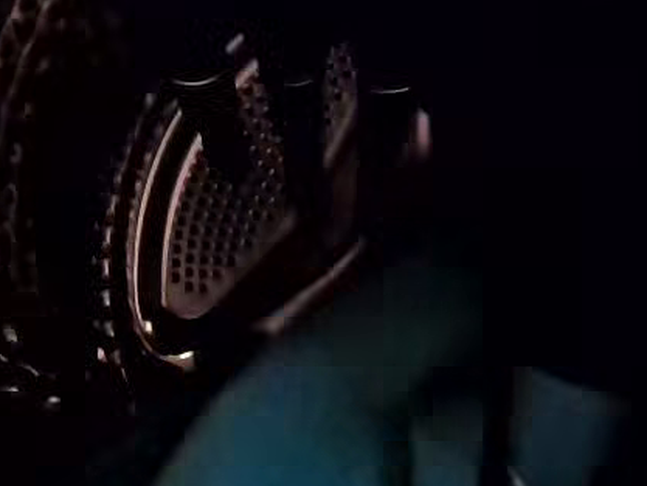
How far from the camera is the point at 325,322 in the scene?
7.7 cm

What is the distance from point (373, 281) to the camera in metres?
0.079

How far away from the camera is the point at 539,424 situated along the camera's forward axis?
8.6 centimetres

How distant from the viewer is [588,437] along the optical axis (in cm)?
8.3

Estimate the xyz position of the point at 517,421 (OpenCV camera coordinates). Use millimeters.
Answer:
(39, 36, 89)

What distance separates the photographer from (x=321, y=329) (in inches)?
2.99

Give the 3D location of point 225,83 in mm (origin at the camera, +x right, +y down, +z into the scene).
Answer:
(-15, -25, 79)

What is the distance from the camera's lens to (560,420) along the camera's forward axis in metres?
0.084

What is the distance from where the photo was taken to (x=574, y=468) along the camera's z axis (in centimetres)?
8.6

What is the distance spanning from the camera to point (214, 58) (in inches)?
2.83

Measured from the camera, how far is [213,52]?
7.1cm

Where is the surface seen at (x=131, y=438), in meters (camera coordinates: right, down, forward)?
(-0.026, 0.027, 0.070)
